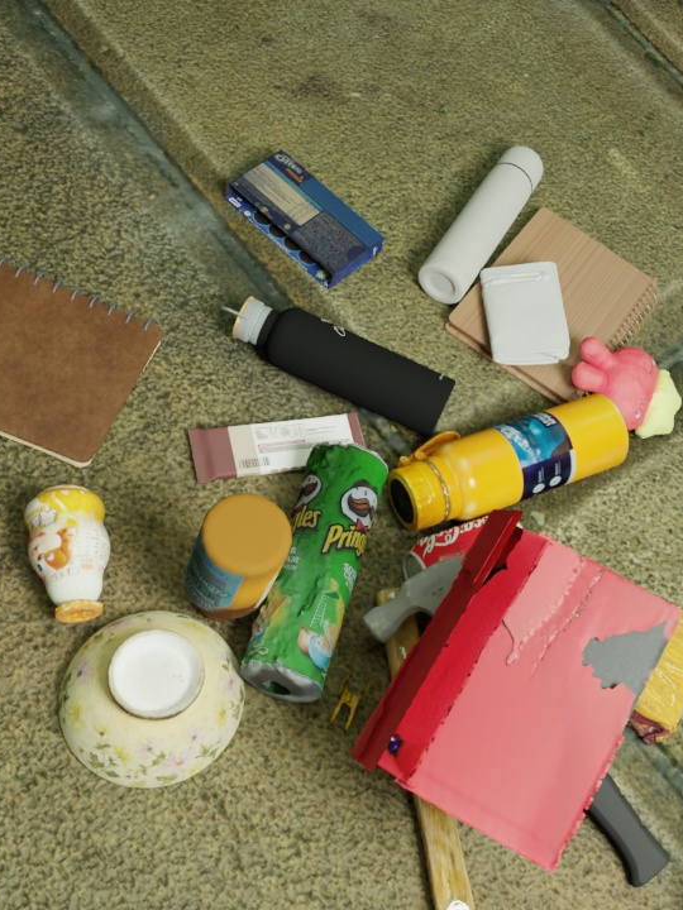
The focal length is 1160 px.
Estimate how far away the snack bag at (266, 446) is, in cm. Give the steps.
Edge pixels: (192, 458), (364, 439)
True span across the view ≈ 15.9 cm
Span in pixels = √((364 − 192)² + (458 − 439)²) = 173 px
Distance from the camera = focal length × true span / span in pixels = 1160 × 15.9 / 173 = 106.6 cm
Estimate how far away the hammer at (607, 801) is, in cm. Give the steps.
Edge pixels: (409, 555), (639, 886)
True span across the view ≈ 34.0 cm
Span in pixels = √((639 − 409)² + (886 − 555)²) = 403 px
Distance from the camera = focal length × true span / span in pixels = 1160 × 34.0 / 403 = 97.9 cm
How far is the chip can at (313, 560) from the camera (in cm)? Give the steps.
Edge pixels: (354, 445), (277, 699)
True span across the view ≈ 22.7 cm
Span in pixels = √((354 − 277)² + (699 − 445)²) = 265 px
Distance from the camera = focal length × true span / span in pixels = 1160 × 22.7 / 265 = 99.4 cm
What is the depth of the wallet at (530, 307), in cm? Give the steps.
Edge pixels: (524, 263), (524, 365)
True span across the view ≈ 10.6 cm
Span in pixels = 365 − 263 = 102 px
Distance from the camera = focal length × true span / span in pixels = 1160 × 10.6 / 102 = 120.5 cm
